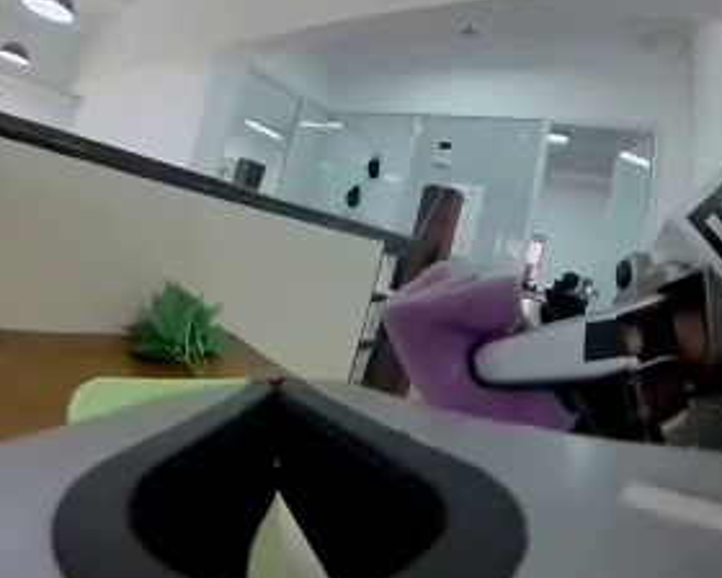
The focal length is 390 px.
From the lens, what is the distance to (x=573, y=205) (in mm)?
3469

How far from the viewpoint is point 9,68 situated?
3.205 meters

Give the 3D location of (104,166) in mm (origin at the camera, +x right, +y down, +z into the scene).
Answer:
(-354, -159, 443)

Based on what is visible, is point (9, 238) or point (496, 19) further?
point (496, 19)

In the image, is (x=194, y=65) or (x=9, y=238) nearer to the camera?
(x=9, y=238)

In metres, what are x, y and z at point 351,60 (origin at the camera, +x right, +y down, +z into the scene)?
(-0.015, -2.378, 3.645)

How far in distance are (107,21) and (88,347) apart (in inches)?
220.72

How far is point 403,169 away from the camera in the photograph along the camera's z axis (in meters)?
3.839

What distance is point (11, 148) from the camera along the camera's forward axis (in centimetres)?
33.0

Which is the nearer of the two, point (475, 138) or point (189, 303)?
point (189, 303)

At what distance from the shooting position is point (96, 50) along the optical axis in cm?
379.5

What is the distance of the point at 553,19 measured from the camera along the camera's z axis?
59.18 inches

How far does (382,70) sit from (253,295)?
3.787m

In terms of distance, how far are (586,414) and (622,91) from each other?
142.17 inches

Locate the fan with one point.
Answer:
(140, 398)

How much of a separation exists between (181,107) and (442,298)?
3.603 metres

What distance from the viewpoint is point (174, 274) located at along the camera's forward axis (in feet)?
1.967

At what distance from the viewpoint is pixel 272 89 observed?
143.80 inches
